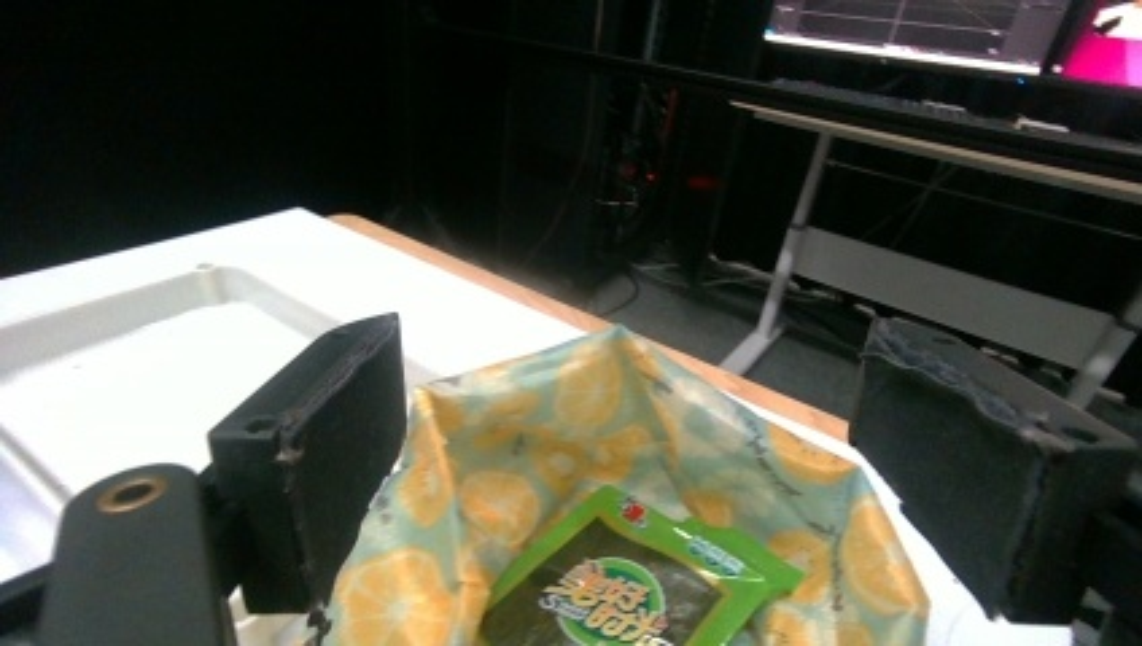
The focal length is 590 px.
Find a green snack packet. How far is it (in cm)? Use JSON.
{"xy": [631, 577], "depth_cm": 29.0}
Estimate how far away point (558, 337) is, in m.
0.537
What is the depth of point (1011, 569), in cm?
6.7
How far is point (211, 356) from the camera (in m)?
0.449
